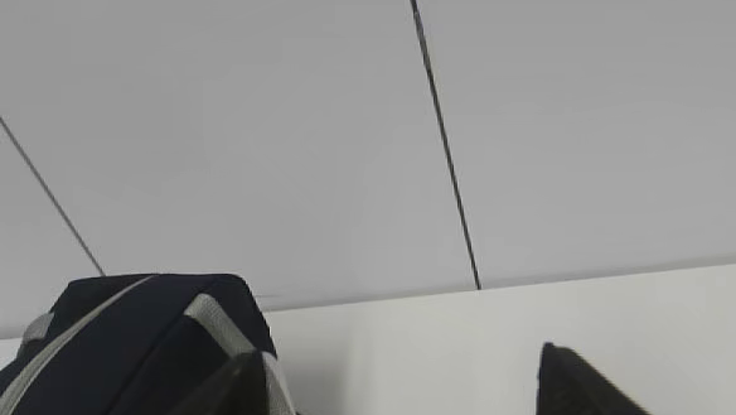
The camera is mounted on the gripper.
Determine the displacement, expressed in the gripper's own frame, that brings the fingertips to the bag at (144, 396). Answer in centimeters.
left: 12.7 centimeters, down: 12.0 centimeters, forward: 16.4 centimeters
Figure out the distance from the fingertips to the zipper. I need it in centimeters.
28.3 centimeters
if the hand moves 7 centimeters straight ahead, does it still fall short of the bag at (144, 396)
yes
